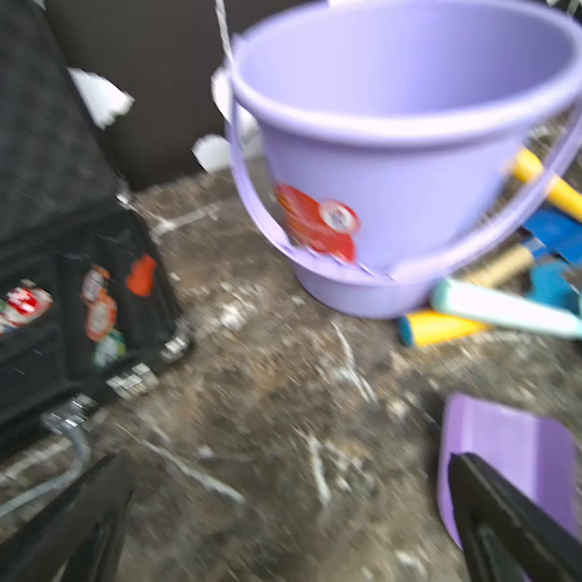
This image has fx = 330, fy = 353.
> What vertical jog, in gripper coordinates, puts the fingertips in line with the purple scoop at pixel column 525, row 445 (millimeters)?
Down: 83mm
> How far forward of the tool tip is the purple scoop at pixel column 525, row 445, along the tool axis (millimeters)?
71mm
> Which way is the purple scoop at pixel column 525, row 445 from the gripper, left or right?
Right
